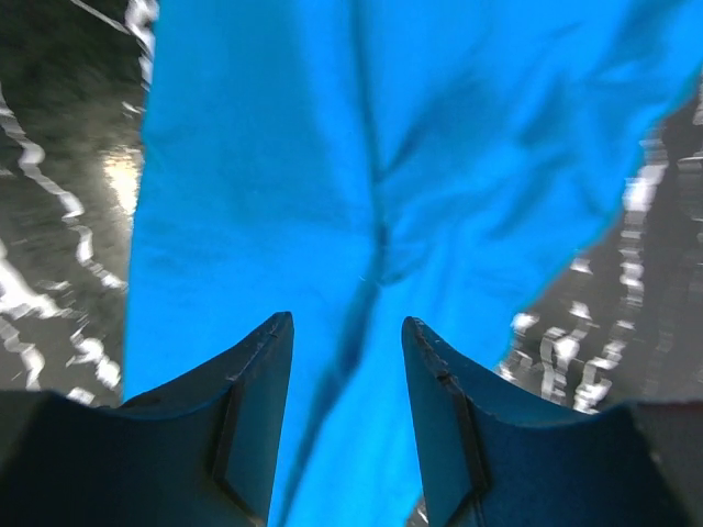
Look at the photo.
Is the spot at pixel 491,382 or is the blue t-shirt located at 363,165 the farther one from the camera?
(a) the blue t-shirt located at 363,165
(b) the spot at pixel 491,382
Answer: (a) the blue t-shirt located at 363,165
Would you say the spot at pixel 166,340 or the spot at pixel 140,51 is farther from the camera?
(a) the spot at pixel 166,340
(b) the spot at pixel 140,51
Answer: (a) the spot at pixel 166,340
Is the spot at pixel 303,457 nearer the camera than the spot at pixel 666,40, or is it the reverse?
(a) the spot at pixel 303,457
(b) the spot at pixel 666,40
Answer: (b) the spot at pixel 666,40
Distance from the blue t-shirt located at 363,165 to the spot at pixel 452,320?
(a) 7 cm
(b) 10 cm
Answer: (b) 10 cm
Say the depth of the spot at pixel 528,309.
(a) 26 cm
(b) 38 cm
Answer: (a) 26 cm
